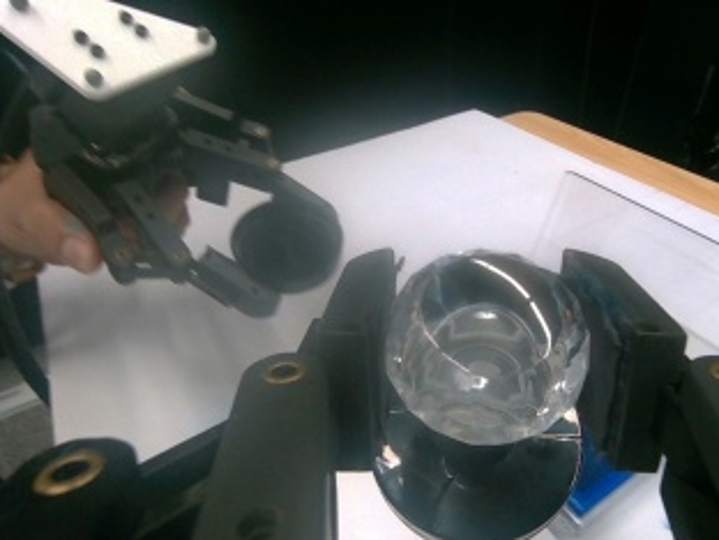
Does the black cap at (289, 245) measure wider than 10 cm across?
No
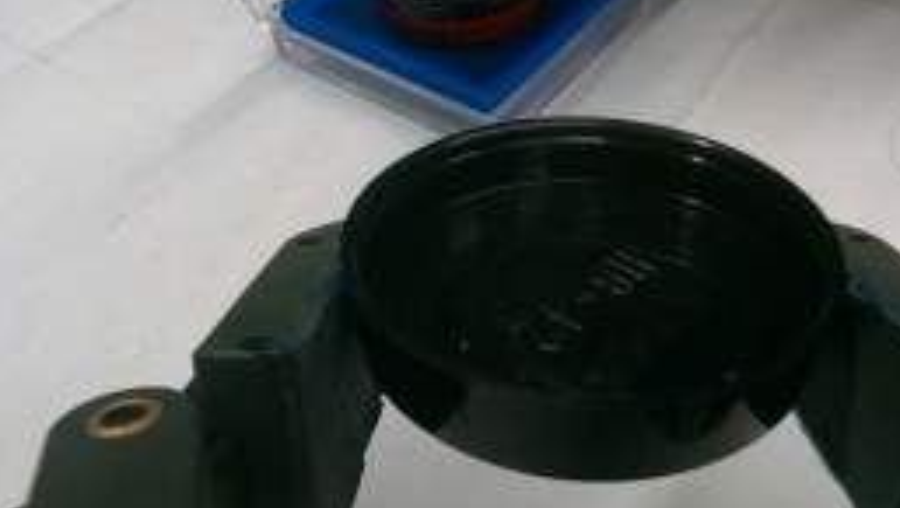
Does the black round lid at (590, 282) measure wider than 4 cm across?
Yes
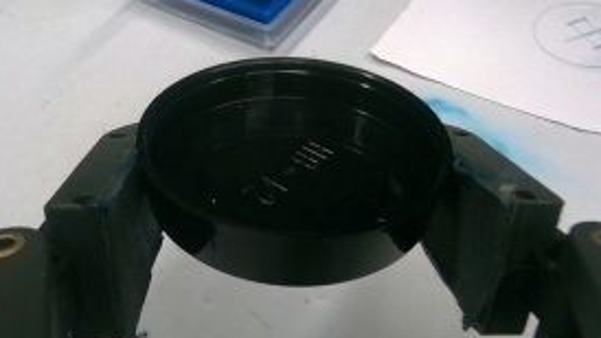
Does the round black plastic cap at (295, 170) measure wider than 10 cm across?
No
